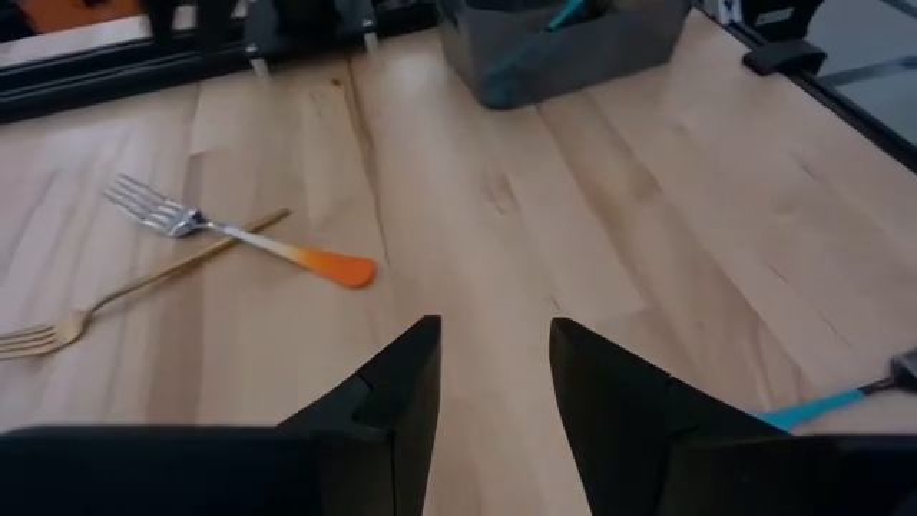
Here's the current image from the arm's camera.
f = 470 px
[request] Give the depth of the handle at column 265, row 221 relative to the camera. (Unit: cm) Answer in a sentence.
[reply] The depth of the handle at column 265, row 221 is 31.5 centimetres.
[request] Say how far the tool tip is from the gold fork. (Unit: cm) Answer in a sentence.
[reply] Distance from the claw tips to the gold fork is estimated at 30.7 centimetres.
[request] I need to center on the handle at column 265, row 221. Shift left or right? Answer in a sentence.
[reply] Horizontally, the handle at column 265, row 221 is offset from the gripper to the left.
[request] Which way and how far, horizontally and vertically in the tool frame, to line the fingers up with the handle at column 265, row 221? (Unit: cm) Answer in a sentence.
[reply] In the gripper frame, pointing the fingers straight at the handle at column 265, row 221 calls for a shift of 14.4 centimetres to the left and 2.6 centimetres down.
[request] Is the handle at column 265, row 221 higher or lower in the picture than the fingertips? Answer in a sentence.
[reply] In the picture, the handle at column 265, row 221 appears higher than the fingertips.
